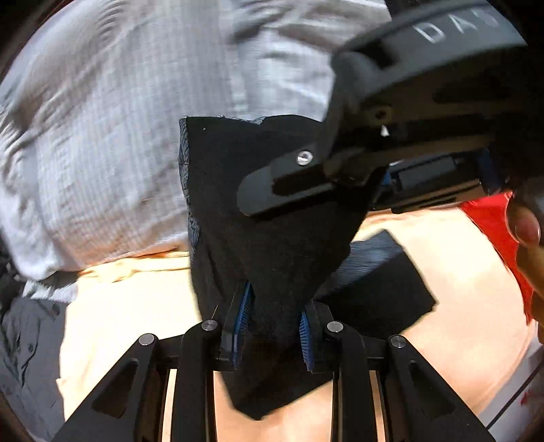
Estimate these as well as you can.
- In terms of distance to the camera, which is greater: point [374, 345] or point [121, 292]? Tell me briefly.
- It would be point [121, 292].
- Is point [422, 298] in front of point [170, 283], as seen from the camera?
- Yes
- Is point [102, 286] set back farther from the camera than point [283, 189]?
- Yes
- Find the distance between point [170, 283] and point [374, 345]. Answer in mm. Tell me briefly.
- I get 327 mm.
